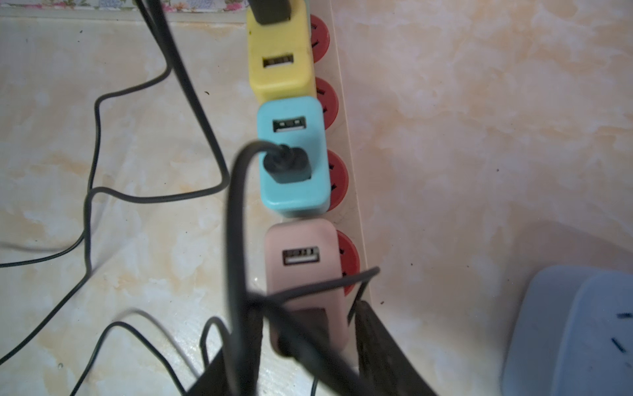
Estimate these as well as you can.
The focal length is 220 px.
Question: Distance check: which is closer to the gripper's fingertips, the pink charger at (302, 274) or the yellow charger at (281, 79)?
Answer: the pink charger

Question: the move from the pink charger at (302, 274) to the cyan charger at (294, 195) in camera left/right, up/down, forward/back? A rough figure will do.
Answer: left: 3 mm, up: 25 mm, forward: 5 mm

